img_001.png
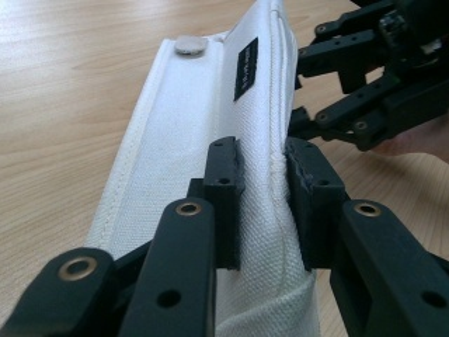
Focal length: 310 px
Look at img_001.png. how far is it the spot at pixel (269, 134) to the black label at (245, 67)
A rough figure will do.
62 mm
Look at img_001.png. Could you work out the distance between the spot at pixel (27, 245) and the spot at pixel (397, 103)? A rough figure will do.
198 mm
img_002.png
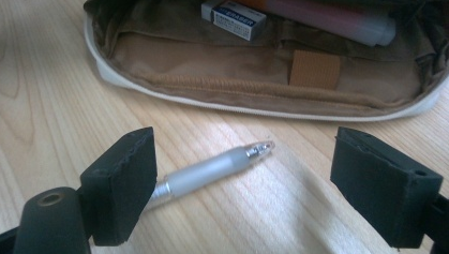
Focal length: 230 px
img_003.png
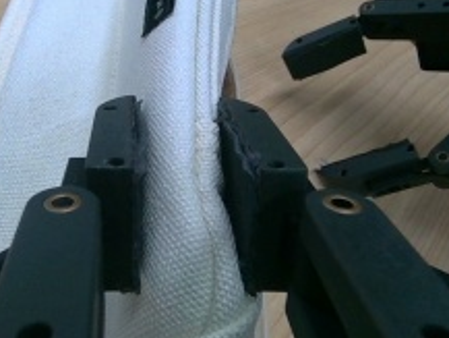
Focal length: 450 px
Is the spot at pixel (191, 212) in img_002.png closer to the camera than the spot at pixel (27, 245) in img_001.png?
yes
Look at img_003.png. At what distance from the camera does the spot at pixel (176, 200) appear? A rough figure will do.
95 mm
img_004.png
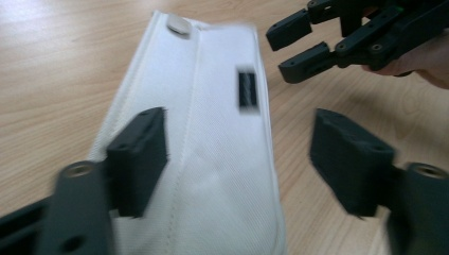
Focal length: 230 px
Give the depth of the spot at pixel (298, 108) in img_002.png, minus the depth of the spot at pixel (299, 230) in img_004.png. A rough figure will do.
-33 mm
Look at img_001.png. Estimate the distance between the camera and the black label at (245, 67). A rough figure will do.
161 mm
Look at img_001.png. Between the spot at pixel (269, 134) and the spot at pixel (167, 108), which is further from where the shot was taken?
the spot at pixel (167, 108)
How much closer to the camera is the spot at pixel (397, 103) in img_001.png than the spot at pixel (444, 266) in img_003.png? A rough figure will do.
85 mm
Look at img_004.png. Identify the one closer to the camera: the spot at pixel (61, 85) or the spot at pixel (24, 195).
the spot at pixel (24, 195)
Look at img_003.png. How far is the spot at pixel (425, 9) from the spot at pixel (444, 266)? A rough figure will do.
120 mm
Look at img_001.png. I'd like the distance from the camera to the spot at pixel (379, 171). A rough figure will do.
253 mm
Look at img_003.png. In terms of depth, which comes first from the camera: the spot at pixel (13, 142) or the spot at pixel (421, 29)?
the spot at pixel (13, 142)
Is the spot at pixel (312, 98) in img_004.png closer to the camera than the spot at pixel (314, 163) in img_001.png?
no
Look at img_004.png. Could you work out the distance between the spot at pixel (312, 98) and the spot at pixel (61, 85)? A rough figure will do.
238 mm
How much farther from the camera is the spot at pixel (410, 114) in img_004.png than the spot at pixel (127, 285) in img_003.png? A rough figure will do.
190 mm
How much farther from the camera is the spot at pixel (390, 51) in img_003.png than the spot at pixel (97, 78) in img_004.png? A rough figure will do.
139 mm
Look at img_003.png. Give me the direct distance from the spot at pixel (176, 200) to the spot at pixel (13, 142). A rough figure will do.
107 mm
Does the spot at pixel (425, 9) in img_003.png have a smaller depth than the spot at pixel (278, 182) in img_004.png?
no
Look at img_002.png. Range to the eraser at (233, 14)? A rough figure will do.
148 mm
